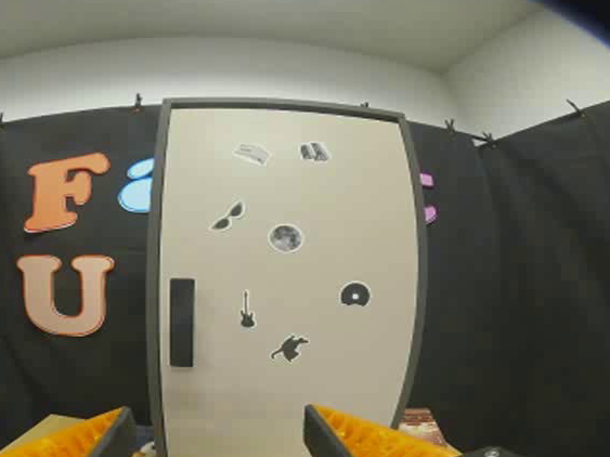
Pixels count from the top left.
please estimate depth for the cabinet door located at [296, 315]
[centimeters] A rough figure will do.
Approximately 47 cm
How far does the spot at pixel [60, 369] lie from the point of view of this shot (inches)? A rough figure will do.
Approximately 30 in
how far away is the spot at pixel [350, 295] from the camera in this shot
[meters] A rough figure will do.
Approximately 0.49 m
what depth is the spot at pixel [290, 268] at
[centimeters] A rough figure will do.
Approximately 48 cm
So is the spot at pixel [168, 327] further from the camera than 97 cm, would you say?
Nope
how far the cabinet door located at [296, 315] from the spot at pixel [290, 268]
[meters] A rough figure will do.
Approximately 0.08 m
